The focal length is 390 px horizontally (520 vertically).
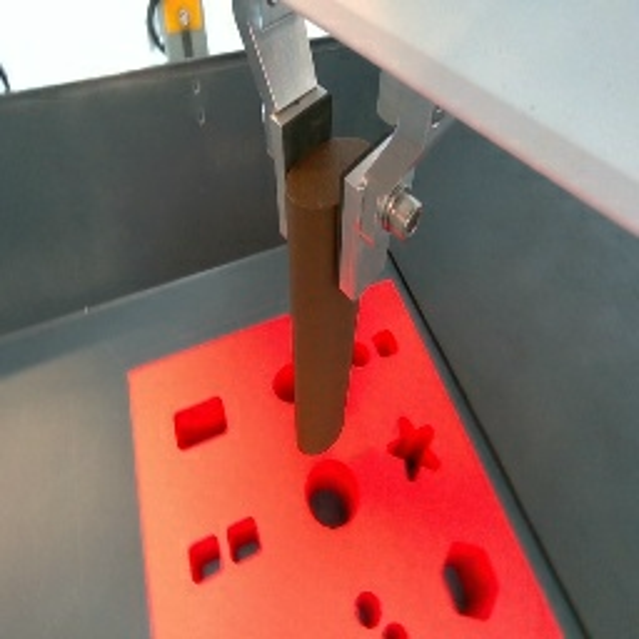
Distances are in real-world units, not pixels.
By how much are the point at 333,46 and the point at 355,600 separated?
1.098 ft

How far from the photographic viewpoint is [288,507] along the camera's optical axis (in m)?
0.257

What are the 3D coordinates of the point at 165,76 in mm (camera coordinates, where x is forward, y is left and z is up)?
(313, 118, 148)

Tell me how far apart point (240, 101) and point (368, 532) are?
0.284 metres

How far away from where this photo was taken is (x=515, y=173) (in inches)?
13.84

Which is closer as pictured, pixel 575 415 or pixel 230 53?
pixel 575 415

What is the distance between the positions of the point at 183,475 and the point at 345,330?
0.156 m

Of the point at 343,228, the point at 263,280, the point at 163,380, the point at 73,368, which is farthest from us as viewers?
the point at 263,280

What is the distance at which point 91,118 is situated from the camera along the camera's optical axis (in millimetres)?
304

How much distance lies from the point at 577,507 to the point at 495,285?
147mm

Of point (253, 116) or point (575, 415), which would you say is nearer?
point (575, 415)

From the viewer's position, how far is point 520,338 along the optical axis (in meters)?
0.330

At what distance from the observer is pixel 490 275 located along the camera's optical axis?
0.355 m

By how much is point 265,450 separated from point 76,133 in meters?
0.237

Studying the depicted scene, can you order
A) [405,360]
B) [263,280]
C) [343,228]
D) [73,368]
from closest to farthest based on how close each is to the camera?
[343,228] → [405,360] → [73,368] → [263,280]

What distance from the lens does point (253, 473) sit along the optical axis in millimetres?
266

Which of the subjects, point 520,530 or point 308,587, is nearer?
point 308,587

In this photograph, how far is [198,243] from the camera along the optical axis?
39.0 cm

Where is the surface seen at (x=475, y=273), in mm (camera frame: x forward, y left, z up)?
(365, -153, 33)

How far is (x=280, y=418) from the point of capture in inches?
11.25

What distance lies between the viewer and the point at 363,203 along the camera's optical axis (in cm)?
12.0

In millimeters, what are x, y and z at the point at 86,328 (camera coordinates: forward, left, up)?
(365, 213, -6)

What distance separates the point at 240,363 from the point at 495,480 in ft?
0.736
